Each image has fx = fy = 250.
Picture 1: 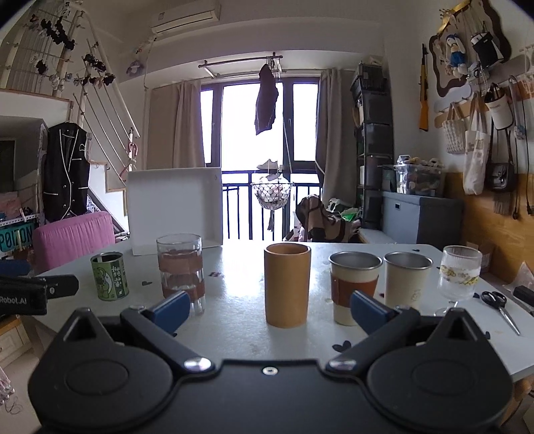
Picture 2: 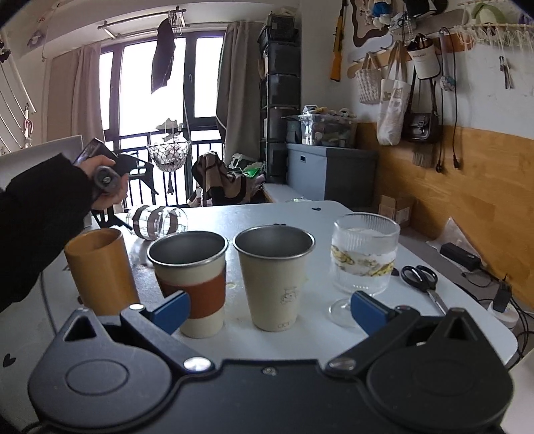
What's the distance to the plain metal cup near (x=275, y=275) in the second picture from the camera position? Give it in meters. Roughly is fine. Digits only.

0.2

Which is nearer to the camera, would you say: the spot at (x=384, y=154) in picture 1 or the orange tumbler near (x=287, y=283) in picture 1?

orange tumbler near (x=287, y=283) in picture 1

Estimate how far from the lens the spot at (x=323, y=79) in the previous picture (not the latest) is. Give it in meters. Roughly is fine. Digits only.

2.4

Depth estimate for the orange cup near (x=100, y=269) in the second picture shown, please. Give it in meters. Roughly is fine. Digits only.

0.2

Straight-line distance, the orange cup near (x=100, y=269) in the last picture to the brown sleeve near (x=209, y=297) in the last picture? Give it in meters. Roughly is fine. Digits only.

0.1

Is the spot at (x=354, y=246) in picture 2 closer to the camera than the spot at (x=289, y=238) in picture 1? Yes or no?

yes

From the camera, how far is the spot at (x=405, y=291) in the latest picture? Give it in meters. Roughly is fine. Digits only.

0.3

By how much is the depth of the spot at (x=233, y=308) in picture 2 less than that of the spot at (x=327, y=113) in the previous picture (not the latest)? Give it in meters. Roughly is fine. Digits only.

2.2

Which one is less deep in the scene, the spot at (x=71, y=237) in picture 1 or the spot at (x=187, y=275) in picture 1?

spot at (x=187, y=275) in picture 1

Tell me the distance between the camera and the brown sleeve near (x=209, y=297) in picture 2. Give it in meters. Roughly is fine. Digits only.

0.2

